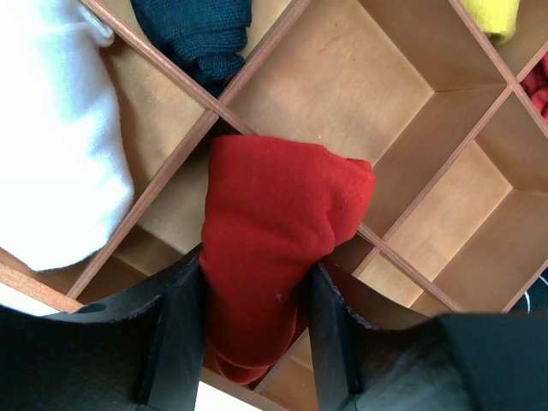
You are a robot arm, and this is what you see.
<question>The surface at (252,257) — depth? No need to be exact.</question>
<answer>110 mm.</answer>
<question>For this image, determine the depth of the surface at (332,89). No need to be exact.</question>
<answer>162 mm.</answer>
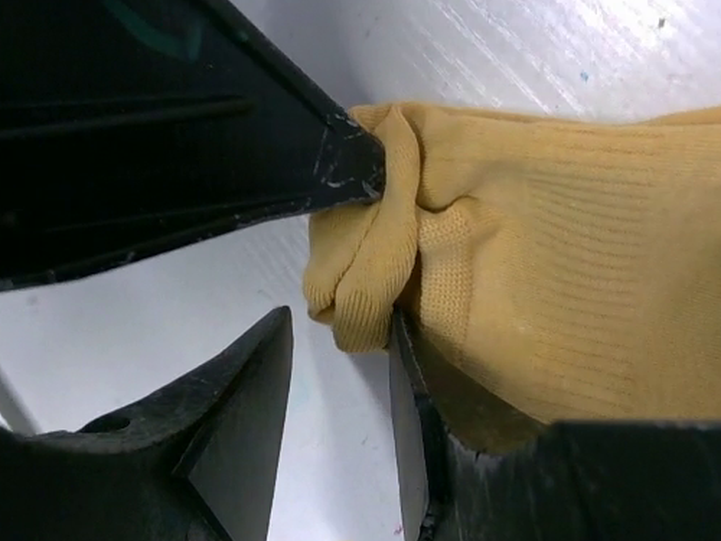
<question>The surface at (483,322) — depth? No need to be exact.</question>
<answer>136 mm.</answer>
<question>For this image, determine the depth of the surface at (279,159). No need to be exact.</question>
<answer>112 mm.</answer>
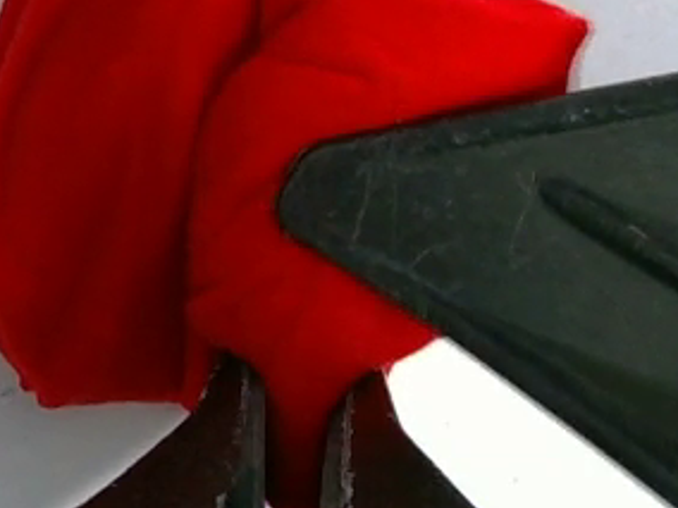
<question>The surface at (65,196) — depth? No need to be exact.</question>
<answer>125 mm.</answer>
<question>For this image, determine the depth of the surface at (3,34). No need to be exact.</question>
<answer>117 mm.</answer>
